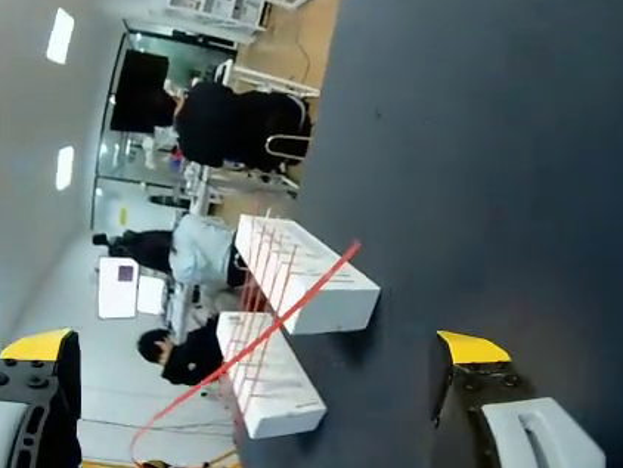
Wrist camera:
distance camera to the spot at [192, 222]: 1.494 meters
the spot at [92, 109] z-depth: 4.225 meters
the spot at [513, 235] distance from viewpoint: 0.236 meters
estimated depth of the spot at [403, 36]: 0.360 meters
